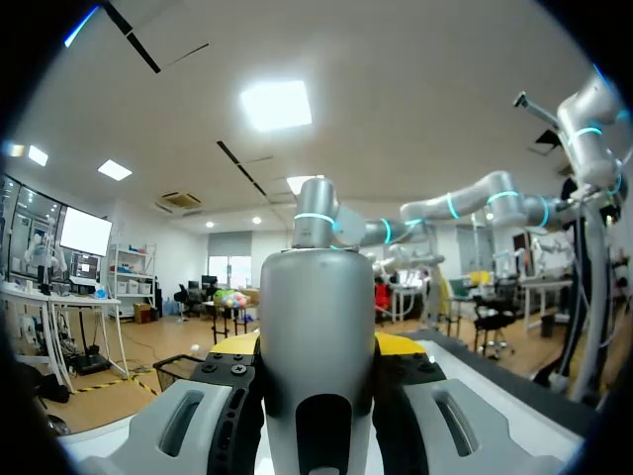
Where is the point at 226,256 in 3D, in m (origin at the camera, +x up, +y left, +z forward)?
(-0.329, 2.594, 5.345)

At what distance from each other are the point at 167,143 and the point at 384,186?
11.419 ft

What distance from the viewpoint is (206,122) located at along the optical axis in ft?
5.700

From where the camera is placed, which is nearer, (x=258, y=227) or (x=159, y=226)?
(x=159, y=226)

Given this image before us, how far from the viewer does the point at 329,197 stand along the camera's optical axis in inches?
20.58

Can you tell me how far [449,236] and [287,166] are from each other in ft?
13.988

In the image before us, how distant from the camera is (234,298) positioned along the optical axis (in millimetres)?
2059

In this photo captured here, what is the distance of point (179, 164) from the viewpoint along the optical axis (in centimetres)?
237.1

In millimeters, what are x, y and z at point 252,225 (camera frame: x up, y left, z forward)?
(507, 1772, 5189)

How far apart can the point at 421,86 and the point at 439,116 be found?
1.668 ft

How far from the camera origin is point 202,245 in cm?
540.8

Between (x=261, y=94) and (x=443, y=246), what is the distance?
4983mm

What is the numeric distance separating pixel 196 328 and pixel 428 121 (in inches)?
197.26

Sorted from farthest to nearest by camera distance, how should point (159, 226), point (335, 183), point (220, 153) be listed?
point (159, 226) → point (335, 183) → point (220, 153)

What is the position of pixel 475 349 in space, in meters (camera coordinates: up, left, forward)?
(-1.125, -1.646, 1.584)

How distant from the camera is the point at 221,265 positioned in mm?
5271

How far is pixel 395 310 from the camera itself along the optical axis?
14.077 feet

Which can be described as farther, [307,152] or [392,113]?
[307,152]

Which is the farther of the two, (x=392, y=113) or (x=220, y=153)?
(x=220, y=153)

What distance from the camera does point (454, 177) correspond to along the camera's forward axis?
2.990 m

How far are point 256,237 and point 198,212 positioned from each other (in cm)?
176.0

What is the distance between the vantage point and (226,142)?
84.58 inches

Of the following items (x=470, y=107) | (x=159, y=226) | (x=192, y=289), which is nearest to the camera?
(x=470, y=107)
